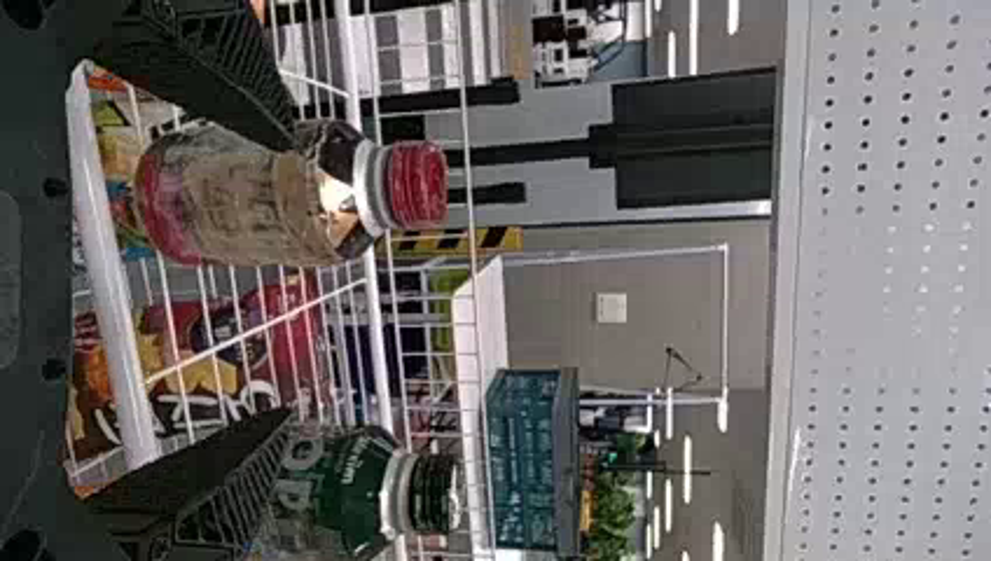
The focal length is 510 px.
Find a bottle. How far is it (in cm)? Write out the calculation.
Position in the image: (241, 204)
Opposite edges: (136, 194), (445, 194)
Size in the image = 445 - 136 = 309 px
Actual size ≈ 13.2 cm
Distance from the camera = focal length × actual size / size in the image = 510 × 13.2 / 309 = 21.8 cm
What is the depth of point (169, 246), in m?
0.22
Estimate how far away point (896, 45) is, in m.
0.35
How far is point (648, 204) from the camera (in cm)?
139.8
